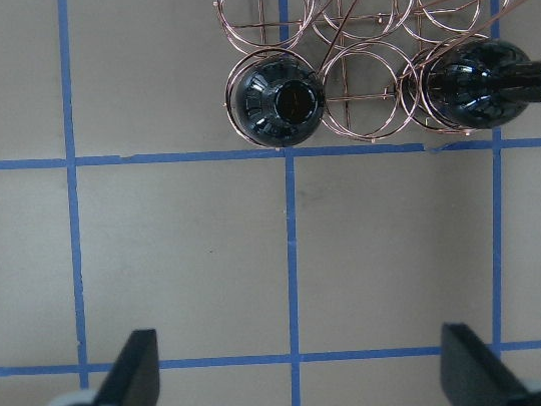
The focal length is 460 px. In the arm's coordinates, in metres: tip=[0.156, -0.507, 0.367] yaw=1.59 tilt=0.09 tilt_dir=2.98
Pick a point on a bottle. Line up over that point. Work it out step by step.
Bottle: pixel (281, 92)
Where the gripper would land: (268, 213)
Offset right in the image: about 0.002 m
Offset up in the image: about 0.099 m
Image right, in the arm's axes = (cos(yaw), sin(yaw)) = (cos(1.59), sin(1.59)) = (-0.019, 1.000)
Image up, in the arm's axes = (-sin(yaw), cos(yaw)) = (-1.000, -0.019)
Move = offset right * image right + offset up * image up = 0.002 * (-0.019, 1.000) + 0.099 * (-1.000, -0.019) = (-0.099, 0.000) m
Target = tip + move = (0.156, -0.507) + (-0.099, 0.000) = (0.057, -0.507) m
Length of the move = sqrt((-0.099)^2 + 0.000^2) = 0.099 m
Lined up before moving (within 0.02 m)? 0.099 >= 0.02, so no
